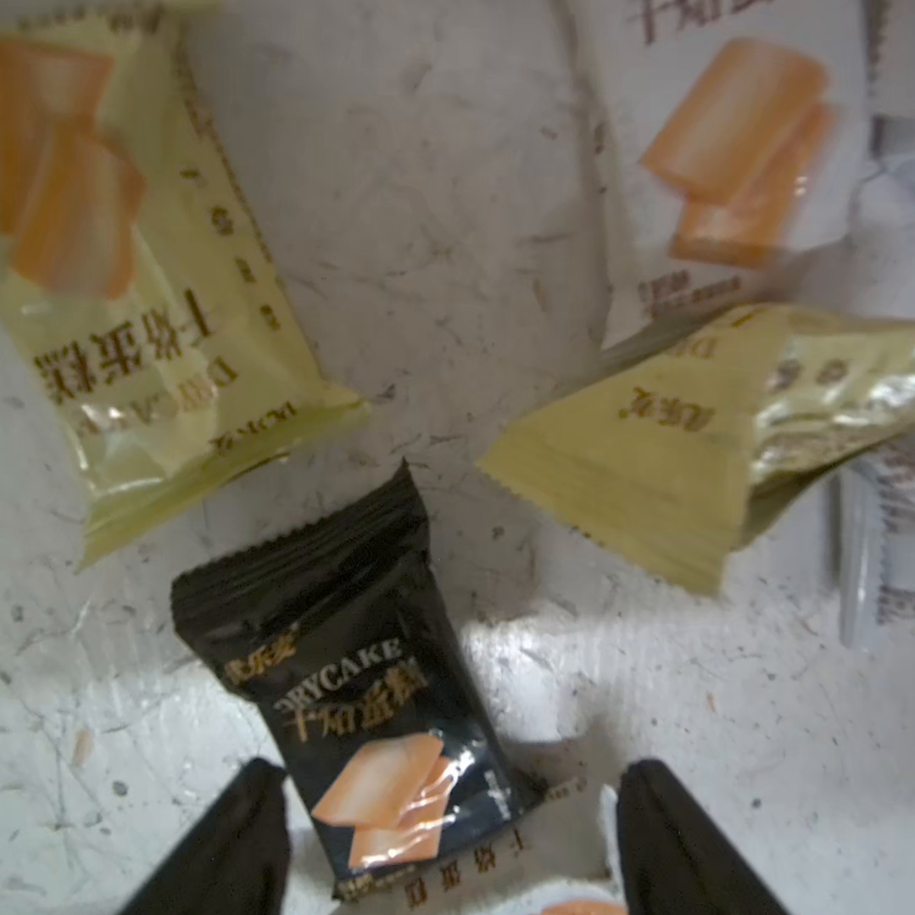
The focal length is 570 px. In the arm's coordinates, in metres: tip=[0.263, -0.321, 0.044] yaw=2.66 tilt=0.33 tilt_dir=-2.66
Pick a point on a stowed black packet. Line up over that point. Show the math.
Stowed black packet: pixel (315, 622)
Spot straight below the gripper: (440, 720)
Offset right in the picture ~ -0.023 m
Offset up in the picture ~ 0.021 m
Picture right, in the arm's axes = (cos(yaw), sin(yaw)) = (cos(2.66), sin(2.66)) = (-0.886, 0.463)
Picture up, in the arm's axes = (-sin(yaw), cos(yaw)) = (-0.463, -0.886)
Move = offset right * picture right + offset up * picture up = -0.023 * (-0.886, 0.463) + 0.021 * (-0.463, -0.886) = (0.011, -0.029) m
New position = tip + move = (0.263, -0.321) + (0.011, -0.029) = (0.274, -0.350) m
Distance to move = sqrt(0.011**2 + (-0.029)**2) = 0.031 m
Already lined up (within 0.02 m)? 0.031 >= 0.02, so no
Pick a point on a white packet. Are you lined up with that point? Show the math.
White packet: pixel (722, 53)
Spot straight below the gripper: (440, 720)
Offset right in the picture ~ 0.044 m
Offset up in the picture ~ 0.109 m
Picture right, in the arm's axes = (cos(yaw), sin(yaw)) = (cos(2.66), sin(2.66)) = (-0.886, 0.463)
Picture up, in the arm's axes = (-sin(yaw), cos(yaw)) = (-0.463, -0.886)
Move = offset right * picture right + offset up * picture up = 0.044 * (-0.886, 0.463) + 0.109 * (-0.463, -0.886) = (-0.089, -0.076) m
New position = tip + move = (0.263, -0.321) + (-0.089, -0.076) = (0.174, -0.397) m
Distance to move = sqrt((-0.089)**2 + (-0.076)**2) = 0.117 m
Lined up (within 0.02 m)? 0.117 >= 0.02, so no
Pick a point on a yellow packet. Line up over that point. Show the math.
Yellow packet: pixel (672, 459)
Spot straight below the gripper: (440, 720)
Offset right in the picture ~ 0.030 m
Offset up in the picture ~ 0.053 m
Picture right, in the arm's axes = (cos(yaw), sin(yaw)) = (cos(2.66), sin(2.66)) = (-0.886, 0.463)
Picture up, in the arm's axes = (-sin(yaw), cos(yaw)) = (-0.463, -0.886)
Move = offset right * picture right + offset up * picture up = 0.030 * (-0.886, 0.463) + 0.053 * (-0.463, -0.886) = (-0.051, -0.033) m
New position = tip + move = (0.263, -0.321) + (-0.051, -0.033) = (0.212, -0.354) m
Distance to move = sqrt((-0.051)**2 + (-0.033)**2) = 0.061 m
Already lined up (within 0.02 m)? 0.061 >= 0.02, so no
